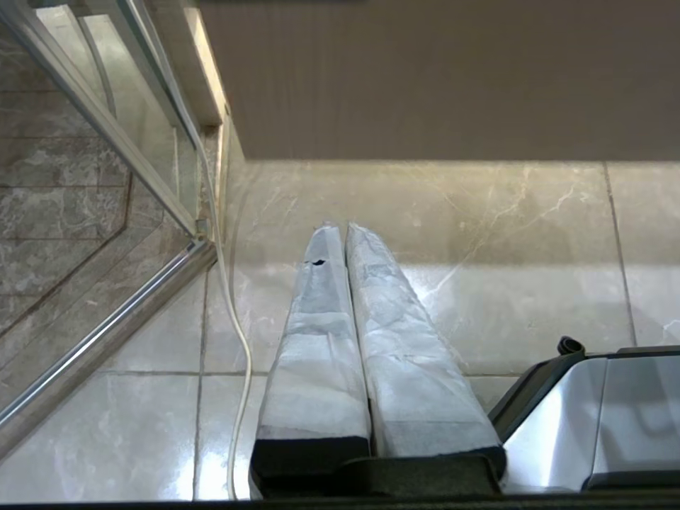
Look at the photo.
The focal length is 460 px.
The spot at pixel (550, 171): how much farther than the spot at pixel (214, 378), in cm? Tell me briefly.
8.5 cm more distance.
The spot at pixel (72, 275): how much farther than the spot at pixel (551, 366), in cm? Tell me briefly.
17.9 cm more distance.
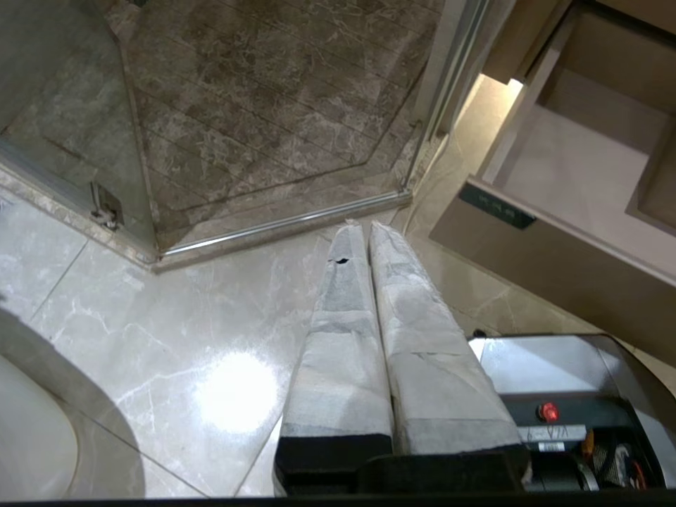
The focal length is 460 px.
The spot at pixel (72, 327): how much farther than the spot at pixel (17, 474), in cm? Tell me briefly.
20.6 cm more distance.
